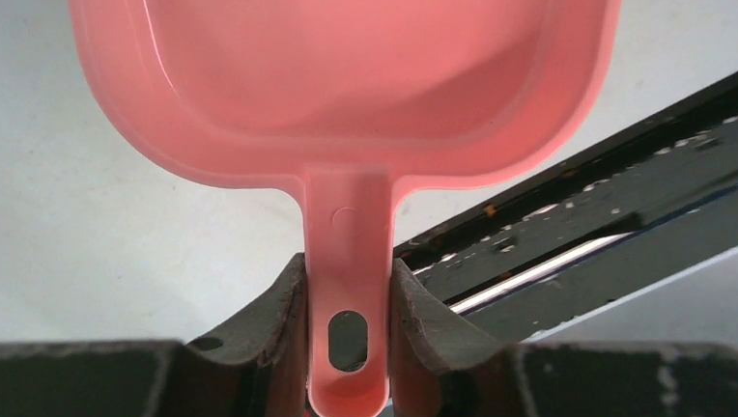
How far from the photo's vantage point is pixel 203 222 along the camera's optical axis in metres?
0.276

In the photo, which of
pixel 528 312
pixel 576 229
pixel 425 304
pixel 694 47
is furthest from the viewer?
pixel 528 312

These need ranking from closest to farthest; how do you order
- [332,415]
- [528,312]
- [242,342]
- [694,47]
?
[242,342], [332,415], [694,47], [528,312]

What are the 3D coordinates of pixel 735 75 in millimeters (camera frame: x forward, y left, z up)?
(276, -239, 87)

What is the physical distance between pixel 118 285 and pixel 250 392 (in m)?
0.295

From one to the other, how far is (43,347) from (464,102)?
120mm

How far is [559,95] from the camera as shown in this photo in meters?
0.118

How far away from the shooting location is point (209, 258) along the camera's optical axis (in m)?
0.290

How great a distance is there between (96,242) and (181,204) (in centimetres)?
6.7

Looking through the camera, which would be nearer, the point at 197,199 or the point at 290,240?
the point at 197,199

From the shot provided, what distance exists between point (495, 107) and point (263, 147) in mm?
72

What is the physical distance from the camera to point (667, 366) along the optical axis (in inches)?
1.32

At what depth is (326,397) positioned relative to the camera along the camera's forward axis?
127mm

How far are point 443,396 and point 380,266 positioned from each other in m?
0.074

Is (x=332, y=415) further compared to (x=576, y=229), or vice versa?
(x=576, y=229)

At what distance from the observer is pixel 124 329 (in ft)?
1.021

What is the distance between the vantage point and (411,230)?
0.981 feet

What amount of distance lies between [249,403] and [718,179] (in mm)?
375

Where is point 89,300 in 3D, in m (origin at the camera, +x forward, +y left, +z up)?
(0.295, 0.204, -0.067)

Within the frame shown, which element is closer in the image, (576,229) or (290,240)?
(290,240)

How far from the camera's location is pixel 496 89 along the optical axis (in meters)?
0.128

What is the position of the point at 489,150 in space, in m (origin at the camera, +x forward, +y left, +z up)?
(0.123, -0.035, 0.017)

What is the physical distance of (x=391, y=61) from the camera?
130 mm
